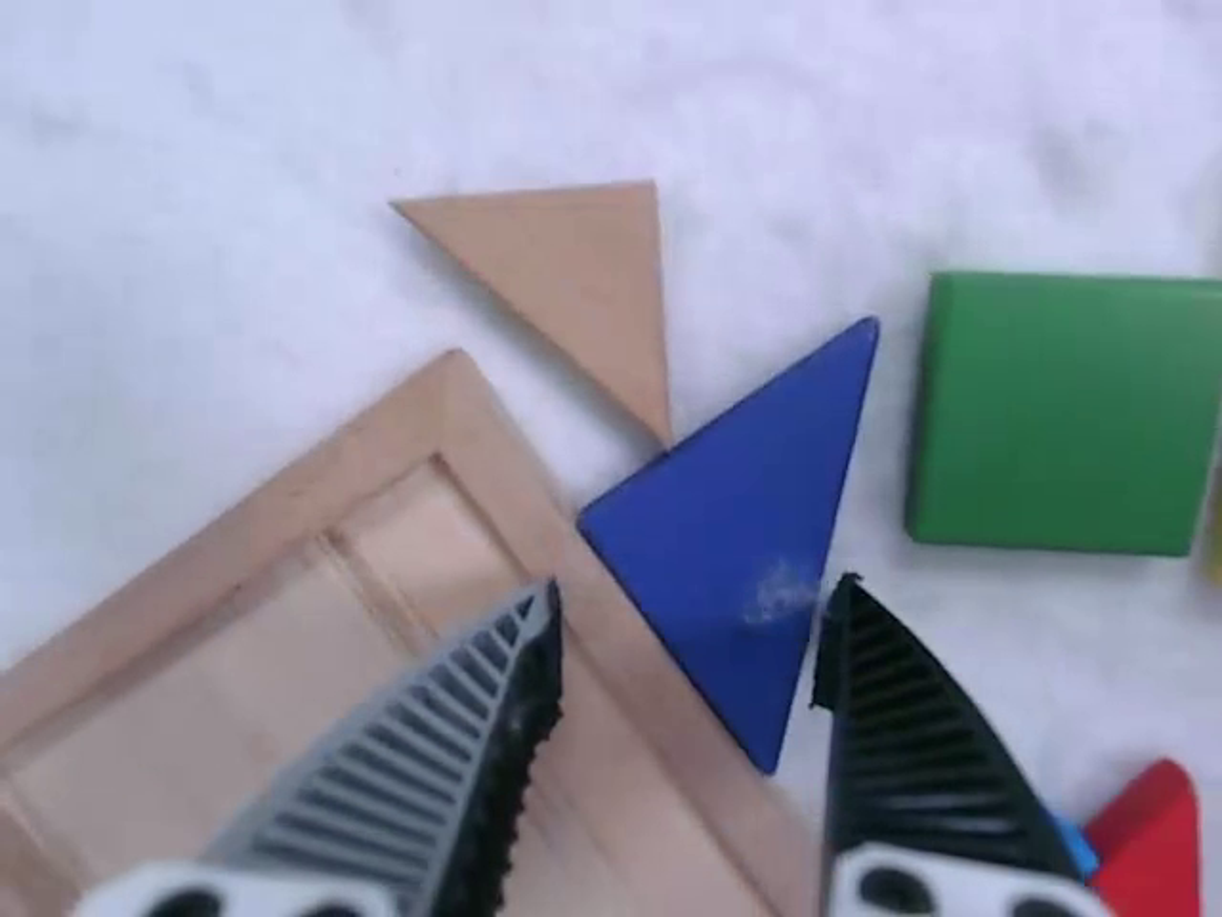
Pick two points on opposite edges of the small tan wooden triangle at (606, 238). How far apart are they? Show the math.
Real size ≈ 2.8 cm
Endpoints: (532, 323), (653, 185)
Size in the image = √((653 - 532)² + (323 - 185)²) = 184 px
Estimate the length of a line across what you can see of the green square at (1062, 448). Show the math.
Real size ≈ 3.8 cm
Endpoints: (1058, 547), (1071, 278)
Size in the image = √((1071 - 1058)² + (547 - 278)²) = 269 px
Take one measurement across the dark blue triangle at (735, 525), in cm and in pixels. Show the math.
Real size ≈ 3.5 cm
Endpoints: (604, 495), (827, 547)
Size in the image = √((827 - 604)² + (547 - 495)²) = 229 px
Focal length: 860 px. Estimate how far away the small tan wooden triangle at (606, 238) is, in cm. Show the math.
Distance = focal length · real size / size in the image = 860 · 2.8 / 184 = 13.1 cm
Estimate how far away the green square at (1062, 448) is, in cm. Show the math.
Distance = focal length · real size / size in the image = 860 · 3.8 / 269 = 12.1 cm
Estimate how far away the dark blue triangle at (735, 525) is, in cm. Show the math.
Distance = focal length · real size / size in the image = 860 · 3.5 / 229 = 13.1 cm
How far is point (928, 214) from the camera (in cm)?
12.6
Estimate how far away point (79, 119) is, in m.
0.146
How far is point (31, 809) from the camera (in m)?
0.167
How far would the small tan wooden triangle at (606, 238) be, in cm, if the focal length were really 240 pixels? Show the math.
Distance = focal length · real size / size in the image = 240 · 2.8 / 184 = 3.7 cm
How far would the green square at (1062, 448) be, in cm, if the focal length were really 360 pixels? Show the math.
Distance = focal length · real size / size in the image = 360 · 3.8 / 269 = 5.1 cm
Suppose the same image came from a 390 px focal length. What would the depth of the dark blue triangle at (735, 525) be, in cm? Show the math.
Distance = focal length · real size / size in the image = 390 · 3.5 / 229 = 6.0 cm
